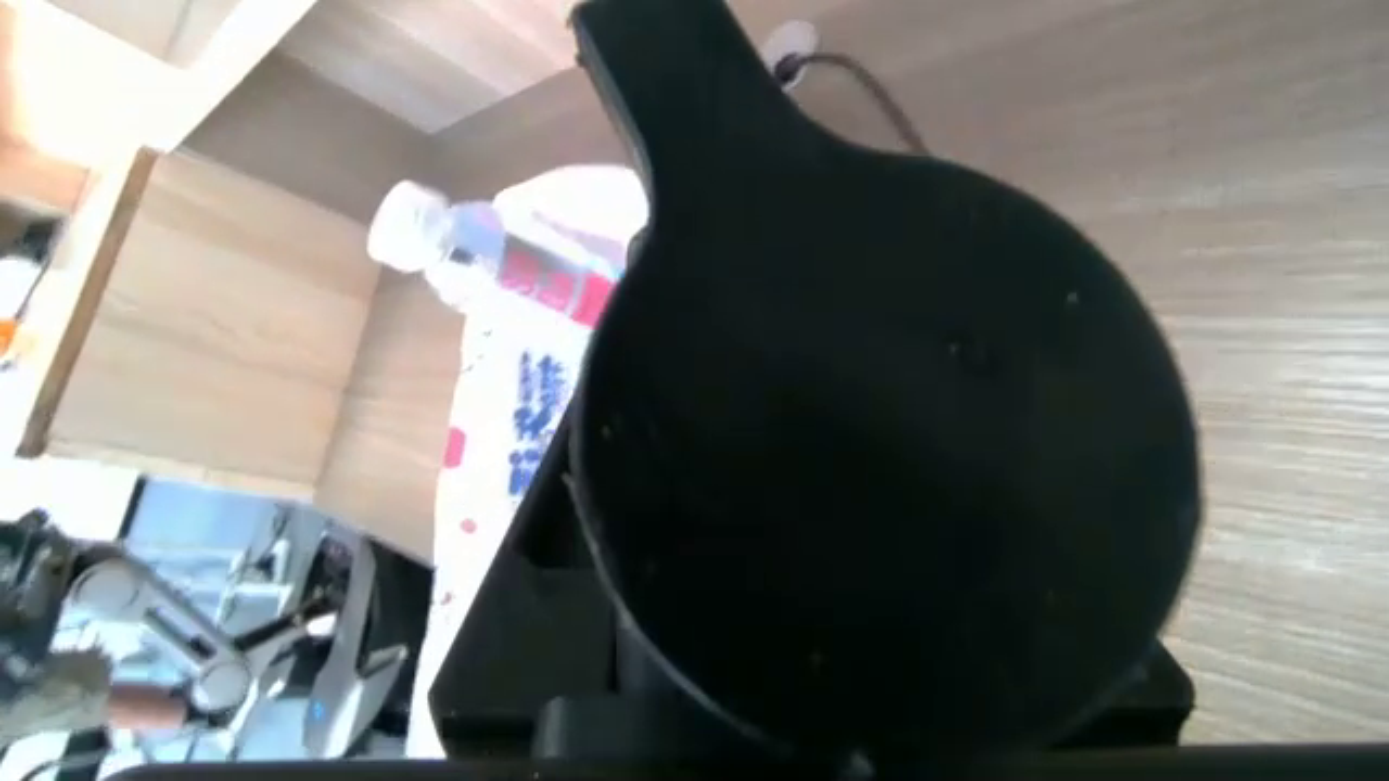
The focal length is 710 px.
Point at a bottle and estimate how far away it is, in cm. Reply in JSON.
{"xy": [445, 239], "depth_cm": 34.4}
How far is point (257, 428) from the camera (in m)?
0.792
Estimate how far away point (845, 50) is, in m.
0.434
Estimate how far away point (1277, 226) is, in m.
0.260
